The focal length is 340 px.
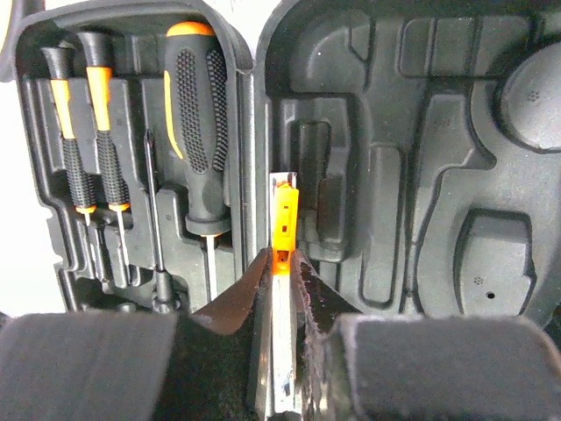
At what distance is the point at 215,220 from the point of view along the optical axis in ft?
0.56

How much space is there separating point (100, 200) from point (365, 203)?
0.17 m

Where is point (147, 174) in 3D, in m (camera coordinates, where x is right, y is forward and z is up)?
(-0.075, 0.188, 0.022)

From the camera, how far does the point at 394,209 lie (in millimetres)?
148

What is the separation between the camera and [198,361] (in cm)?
3.2

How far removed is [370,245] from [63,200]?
18.7 cm

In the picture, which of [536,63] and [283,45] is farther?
[283,45]

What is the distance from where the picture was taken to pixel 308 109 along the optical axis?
13.7 cm

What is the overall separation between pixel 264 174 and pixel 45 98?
147mm

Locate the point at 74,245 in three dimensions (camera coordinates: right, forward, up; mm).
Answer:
(-134, 218, -20)

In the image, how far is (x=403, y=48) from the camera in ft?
0.44

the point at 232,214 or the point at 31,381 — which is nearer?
the point at 31,381

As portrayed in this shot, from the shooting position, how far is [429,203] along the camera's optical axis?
5.62 inches

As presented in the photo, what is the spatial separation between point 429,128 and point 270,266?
0.267ft

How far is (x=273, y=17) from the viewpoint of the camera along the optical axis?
0.408 ft

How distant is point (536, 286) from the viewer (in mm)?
131

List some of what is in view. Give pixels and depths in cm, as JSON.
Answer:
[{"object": "slim silver-and-orange knife", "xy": [281, 214], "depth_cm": 13.7}, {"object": "open black ribbed plastic case", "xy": [421, 175], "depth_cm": 13.9}]
